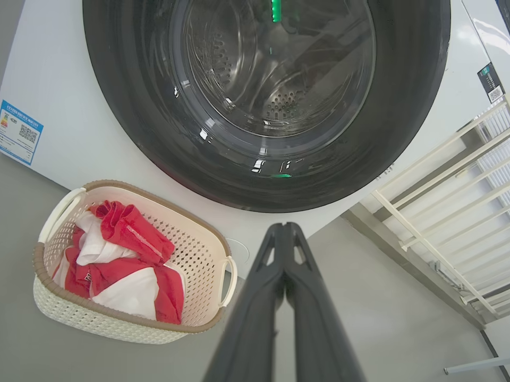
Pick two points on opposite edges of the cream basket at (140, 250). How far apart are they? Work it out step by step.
Physical span ~ 25.0 cm
Endpoints: (109, 337), (160, 198)
Span in pixels = sqrt((160 - 109)**2 + (337 - 198)**2) = 148 px
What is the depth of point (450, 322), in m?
2.057
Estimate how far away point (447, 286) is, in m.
2.321
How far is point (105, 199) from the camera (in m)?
0.455
